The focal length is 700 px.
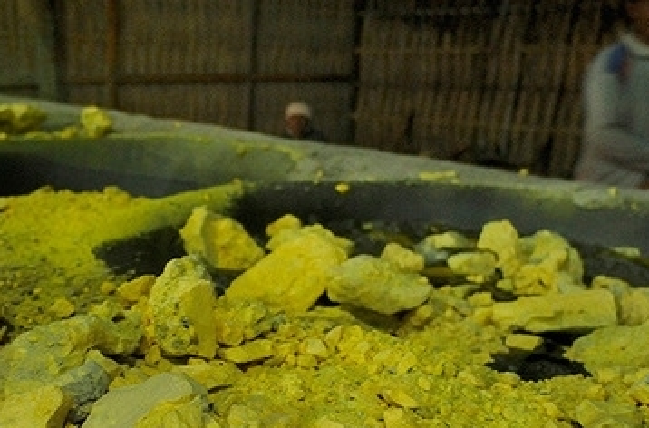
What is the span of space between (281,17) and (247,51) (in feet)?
2.39

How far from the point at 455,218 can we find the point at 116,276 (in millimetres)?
1776

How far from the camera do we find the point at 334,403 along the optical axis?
1570mm

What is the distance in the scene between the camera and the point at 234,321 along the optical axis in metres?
1.85

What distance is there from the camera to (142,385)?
4.56ft

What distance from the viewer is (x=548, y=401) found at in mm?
1670

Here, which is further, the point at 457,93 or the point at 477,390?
the point at 457,93

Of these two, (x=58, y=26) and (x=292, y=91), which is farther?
(x=292, y=91)

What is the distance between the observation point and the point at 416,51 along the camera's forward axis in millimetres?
9811

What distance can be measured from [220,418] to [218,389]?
0.18 meters

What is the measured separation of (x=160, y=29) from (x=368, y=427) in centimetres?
773

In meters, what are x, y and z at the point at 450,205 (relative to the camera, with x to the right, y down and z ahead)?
(0.56, -0.02, 3.51)

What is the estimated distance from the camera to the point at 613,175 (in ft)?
13.9

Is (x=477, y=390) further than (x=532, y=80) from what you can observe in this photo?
No

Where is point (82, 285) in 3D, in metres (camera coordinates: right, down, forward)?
(-0.80, 0.23, 2.20)

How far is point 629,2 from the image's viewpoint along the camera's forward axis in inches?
172

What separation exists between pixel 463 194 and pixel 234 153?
133 centimetres

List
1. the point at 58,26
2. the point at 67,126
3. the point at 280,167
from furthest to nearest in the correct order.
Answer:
the point at 58,26 > the point at 67,126 > the point at 280,167

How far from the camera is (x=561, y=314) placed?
7.40 feet

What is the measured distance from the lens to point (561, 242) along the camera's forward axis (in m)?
2.89

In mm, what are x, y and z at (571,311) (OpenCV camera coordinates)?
(708, 299, 2267)

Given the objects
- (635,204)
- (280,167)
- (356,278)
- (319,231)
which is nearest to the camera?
(356,278)

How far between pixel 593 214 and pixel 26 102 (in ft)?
12.8
